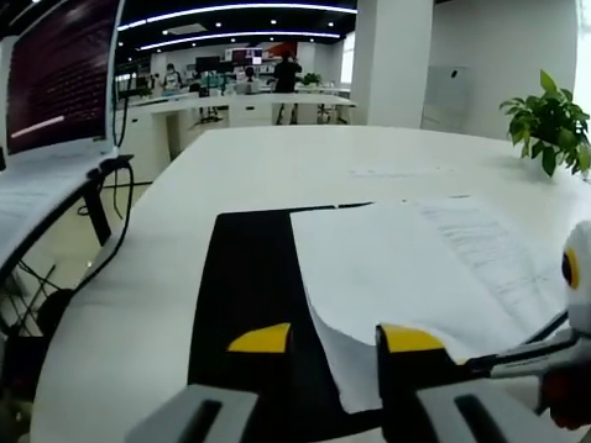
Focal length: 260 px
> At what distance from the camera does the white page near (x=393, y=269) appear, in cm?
The white page near (x=393, y=269) has a depth from the camera of 27 cm.
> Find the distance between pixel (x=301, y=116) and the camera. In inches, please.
The camera sees pixel (x=301, y=116) at a depth of 184 in.
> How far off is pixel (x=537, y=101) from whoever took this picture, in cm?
In camera coordinates, pixel (x=537, y=101) has a depth of 52 cm.
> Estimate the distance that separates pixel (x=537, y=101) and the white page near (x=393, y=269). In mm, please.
The distance separating pixel (x=537, y=101) and the white page near (x=393, y=269) is roughly 866 mm.
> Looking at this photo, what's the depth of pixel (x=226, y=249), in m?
The z-distance from the camera to pixel (x=226, y=249) is 0.31 m.
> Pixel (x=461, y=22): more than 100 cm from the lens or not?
yep
